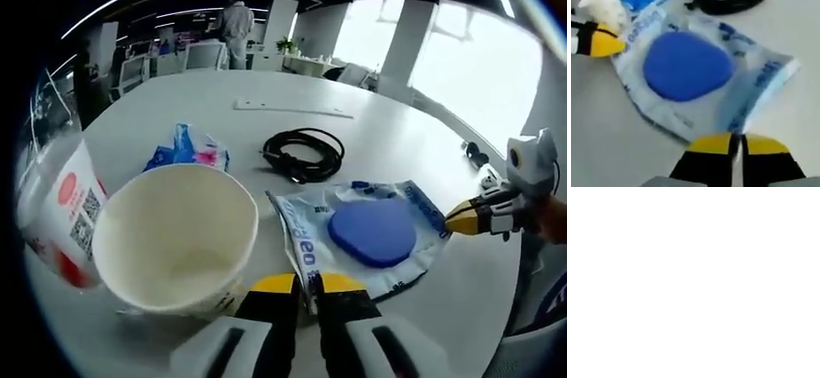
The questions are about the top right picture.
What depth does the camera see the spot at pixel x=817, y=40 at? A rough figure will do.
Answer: Looks like 16cm.
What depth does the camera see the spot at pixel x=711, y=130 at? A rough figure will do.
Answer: Looks like 15cm.
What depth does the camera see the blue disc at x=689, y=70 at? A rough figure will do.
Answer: Looks like 18cm.
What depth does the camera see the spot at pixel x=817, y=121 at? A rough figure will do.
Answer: Looks like 12cm.
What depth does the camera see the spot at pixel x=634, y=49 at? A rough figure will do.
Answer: Looks like 23cm.
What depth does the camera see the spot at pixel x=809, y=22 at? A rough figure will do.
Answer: Looks like 17cm.
